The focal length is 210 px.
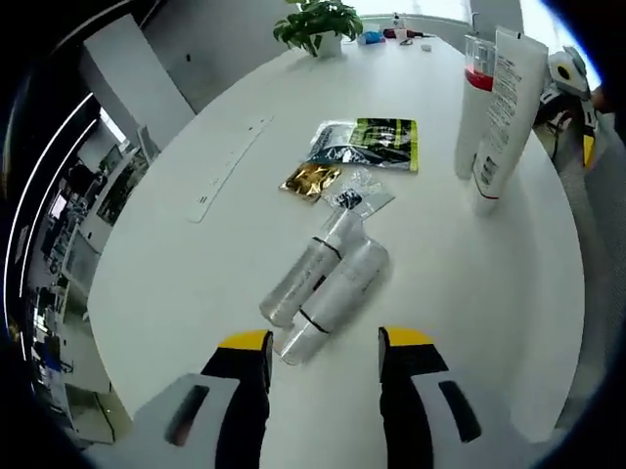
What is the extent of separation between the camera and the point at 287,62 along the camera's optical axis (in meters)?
0.800

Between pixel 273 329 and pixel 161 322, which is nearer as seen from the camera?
pixel 273 329

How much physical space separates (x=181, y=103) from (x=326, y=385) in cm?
322.4

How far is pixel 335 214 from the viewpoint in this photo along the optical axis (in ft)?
0.657

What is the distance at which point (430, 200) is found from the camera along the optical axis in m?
0.199

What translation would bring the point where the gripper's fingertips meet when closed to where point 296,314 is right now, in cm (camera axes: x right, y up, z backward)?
(-1.3, -1.3, -3.1)

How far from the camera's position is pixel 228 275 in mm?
228

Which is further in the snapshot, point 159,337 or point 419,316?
point 159,337

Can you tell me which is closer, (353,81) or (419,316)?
(419,316)

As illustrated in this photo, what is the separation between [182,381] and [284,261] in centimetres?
17.0

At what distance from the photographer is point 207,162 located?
15.45 inches

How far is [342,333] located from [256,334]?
0.306ft

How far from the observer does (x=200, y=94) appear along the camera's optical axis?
8.035ft

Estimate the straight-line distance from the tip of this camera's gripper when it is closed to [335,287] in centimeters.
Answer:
3.8

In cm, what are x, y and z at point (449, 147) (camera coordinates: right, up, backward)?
(18.6, 12.2, -22.7)

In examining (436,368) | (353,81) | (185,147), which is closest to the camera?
(436,368)

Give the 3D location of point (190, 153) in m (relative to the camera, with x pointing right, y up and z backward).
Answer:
(-0.355, 0.225, -0.469)

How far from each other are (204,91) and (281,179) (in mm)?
3567

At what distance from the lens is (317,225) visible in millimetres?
225

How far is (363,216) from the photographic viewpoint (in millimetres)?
213

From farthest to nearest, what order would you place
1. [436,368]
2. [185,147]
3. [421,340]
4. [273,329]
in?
[185,147] > [273,329] > [421,340] > [436,368]

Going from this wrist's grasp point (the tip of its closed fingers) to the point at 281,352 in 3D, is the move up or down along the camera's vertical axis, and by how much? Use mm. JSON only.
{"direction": "down", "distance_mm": 45}

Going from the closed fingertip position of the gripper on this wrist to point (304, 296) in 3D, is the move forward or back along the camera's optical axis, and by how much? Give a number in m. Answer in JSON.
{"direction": "forward", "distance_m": 0.036}

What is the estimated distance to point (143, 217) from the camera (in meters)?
0.398

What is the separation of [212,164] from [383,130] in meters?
0.337

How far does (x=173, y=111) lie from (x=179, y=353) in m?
2.999

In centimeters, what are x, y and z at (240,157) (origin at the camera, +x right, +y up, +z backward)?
(-14.4, 14.3, -35.1)
